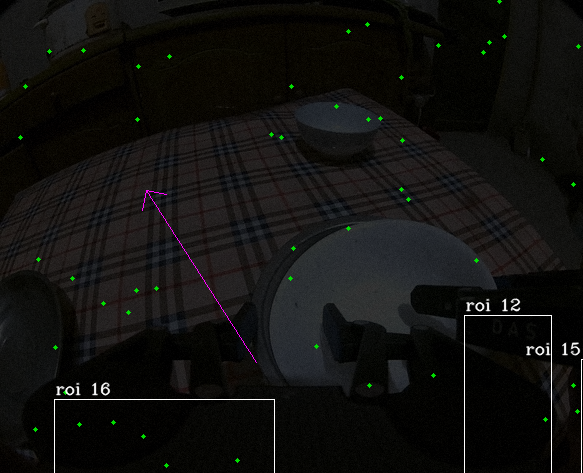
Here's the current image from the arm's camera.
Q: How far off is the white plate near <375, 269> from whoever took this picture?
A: 19.8 centimeters
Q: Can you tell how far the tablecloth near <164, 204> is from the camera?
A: 32.9 centimeters
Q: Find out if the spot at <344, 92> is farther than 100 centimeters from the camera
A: nope
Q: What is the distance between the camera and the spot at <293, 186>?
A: 35.2 centimeters
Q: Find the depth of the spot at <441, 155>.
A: 40.5 centimeters
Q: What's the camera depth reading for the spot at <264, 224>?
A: 30.1 centimeters
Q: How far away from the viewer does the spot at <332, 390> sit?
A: 6.0 centimeters
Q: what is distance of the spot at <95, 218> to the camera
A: 31.7 centimeters
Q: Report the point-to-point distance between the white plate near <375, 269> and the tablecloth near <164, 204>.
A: 27.5 centimeters
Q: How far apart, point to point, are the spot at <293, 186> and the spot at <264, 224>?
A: 8.1 centimeters
